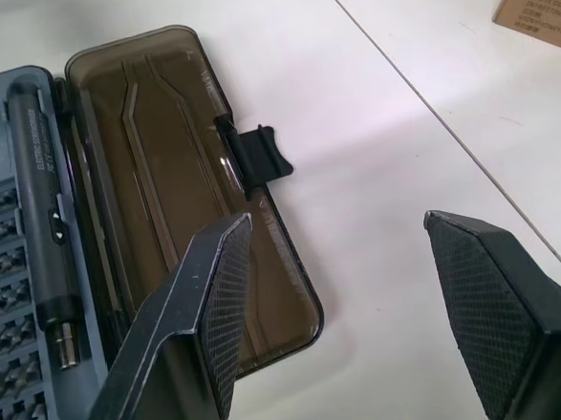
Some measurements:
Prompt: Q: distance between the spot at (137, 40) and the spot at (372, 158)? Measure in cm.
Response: Approximately 16.5 cm.

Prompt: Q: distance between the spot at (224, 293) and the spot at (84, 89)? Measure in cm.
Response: Approximately 20.1 cm.

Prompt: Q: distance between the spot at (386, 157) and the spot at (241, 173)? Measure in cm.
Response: Approximately 8.5 cm.

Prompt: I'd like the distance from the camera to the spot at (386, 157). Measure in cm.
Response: Maybe 21.9 cm.

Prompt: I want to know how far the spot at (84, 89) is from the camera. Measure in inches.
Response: Estimated at 8.7 in.

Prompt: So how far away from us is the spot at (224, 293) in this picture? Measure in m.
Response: Depth: 0.074 m.

